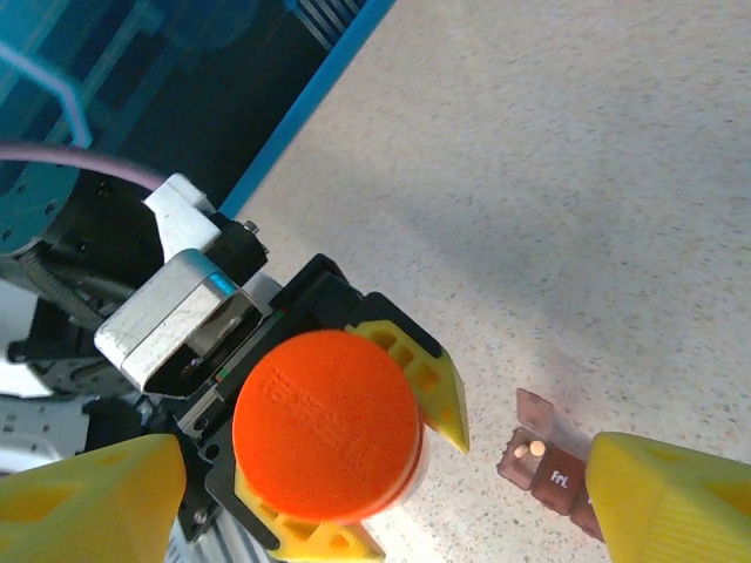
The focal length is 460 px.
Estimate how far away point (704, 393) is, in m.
0.302
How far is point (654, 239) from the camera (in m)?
0.355
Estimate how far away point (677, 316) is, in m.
0.327
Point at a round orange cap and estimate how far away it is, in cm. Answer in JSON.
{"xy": [326, 427], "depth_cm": 11.9}
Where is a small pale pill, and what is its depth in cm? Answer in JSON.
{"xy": [538, 446], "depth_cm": 32.9}
